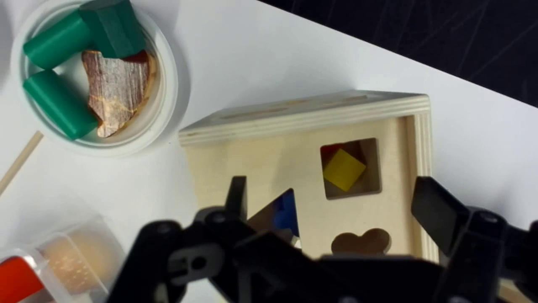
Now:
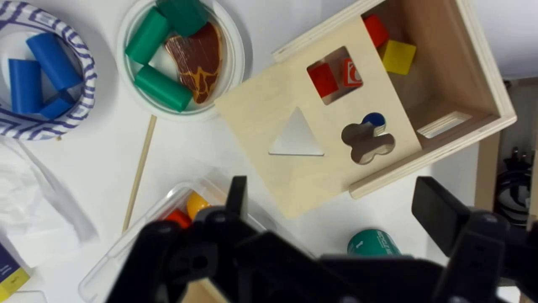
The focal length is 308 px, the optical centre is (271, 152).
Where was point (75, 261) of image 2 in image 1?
out of view
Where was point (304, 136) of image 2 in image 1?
hidden
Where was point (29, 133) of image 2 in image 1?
out of view
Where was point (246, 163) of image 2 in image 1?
[141, 222]
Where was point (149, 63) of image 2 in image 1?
[55, 69]
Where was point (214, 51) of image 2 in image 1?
[142, 85]
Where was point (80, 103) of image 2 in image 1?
out of view
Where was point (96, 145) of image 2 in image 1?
out of view
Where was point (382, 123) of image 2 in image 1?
hidden
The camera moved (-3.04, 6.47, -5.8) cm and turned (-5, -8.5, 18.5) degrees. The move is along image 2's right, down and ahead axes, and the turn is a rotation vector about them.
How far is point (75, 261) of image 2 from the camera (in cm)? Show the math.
Same point in image 1: out of view, so can't triangulate
Depth ≈ 47.9 cm
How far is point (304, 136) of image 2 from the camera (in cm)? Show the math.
Same point in image 1: hidden, so can't triangulate
Depth ≈ 40.0 cm
